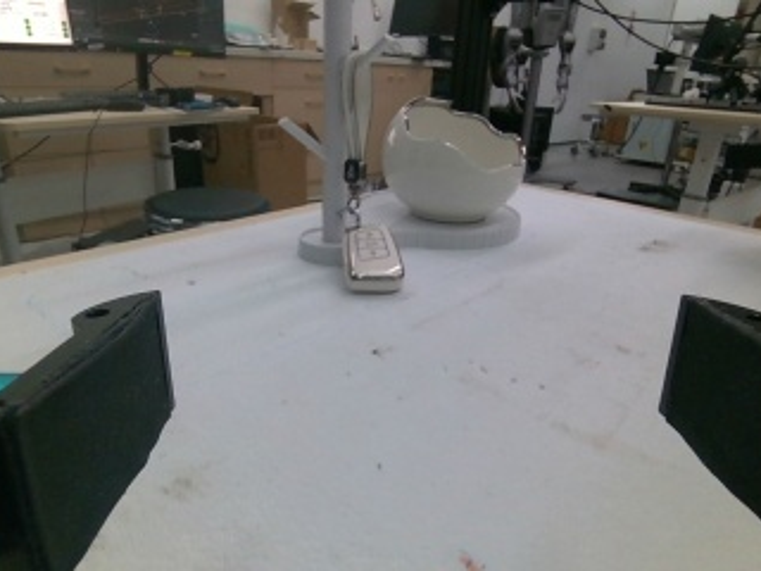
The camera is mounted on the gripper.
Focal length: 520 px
Quick check: is the bowl near column 453, row 162 too wide for fingers that open to 0.2 metres?
=> Nope
To head to the bowl near column 453, row 162, should the fob move down or up in the image?
=> Up
